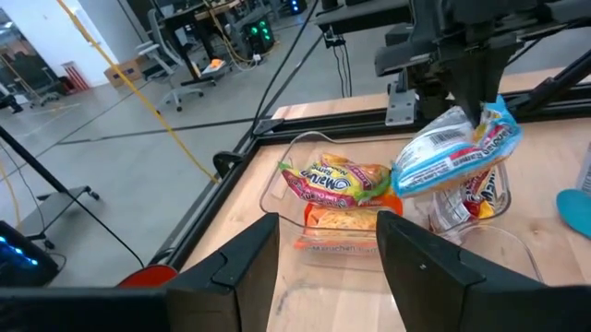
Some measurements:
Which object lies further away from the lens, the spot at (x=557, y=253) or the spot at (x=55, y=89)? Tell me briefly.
It would be the spot at (x=55, y=89).

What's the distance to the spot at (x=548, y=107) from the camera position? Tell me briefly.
Maybe 46.5 centimeters.

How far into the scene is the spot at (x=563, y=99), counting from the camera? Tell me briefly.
It's 46.5 centimeters away.

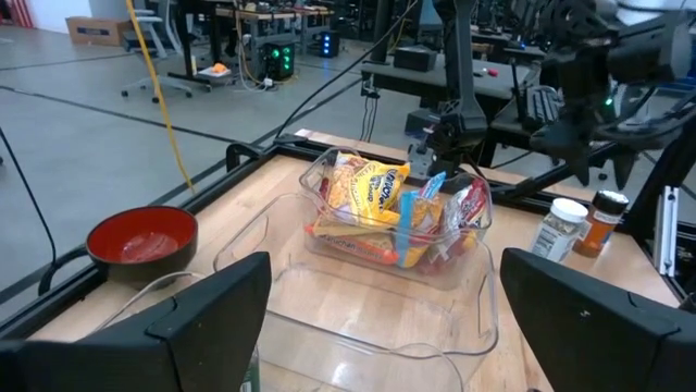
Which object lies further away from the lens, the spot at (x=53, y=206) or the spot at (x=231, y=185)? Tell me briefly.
It would be the spot at (x=53, y=206).

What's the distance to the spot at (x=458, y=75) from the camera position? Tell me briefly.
Maybe 62.3 centimeters.

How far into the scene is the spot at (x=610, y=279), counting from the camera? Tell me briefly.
It's 52.5 centimeters away.

